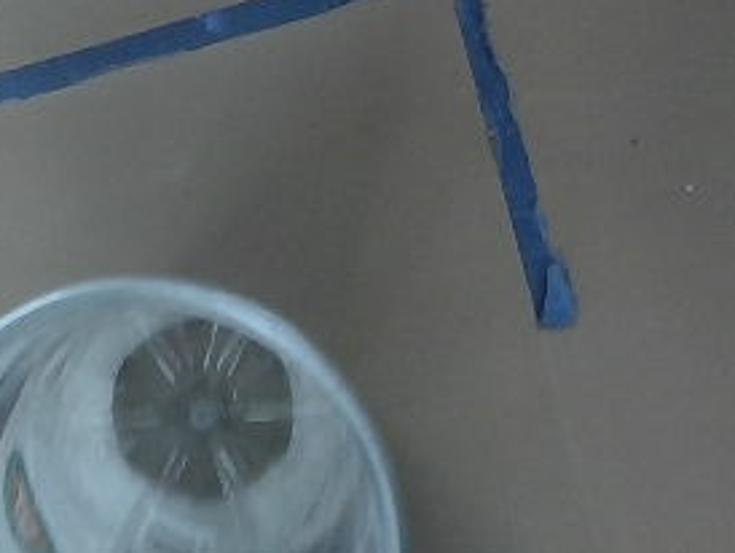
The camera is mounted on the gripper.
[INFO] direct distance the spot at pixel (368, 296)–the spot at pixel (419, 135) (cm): 5.2
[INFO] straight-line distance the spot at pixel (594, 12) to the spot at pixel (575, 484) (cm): 14.6
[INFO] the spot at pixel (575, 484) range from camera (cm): 39.4
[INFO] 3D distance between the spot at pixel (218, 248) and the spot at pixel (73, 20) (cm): 8.4
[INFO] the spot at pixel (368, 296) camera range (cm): 38.9
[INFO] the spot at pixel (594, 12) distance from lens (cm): 39.5
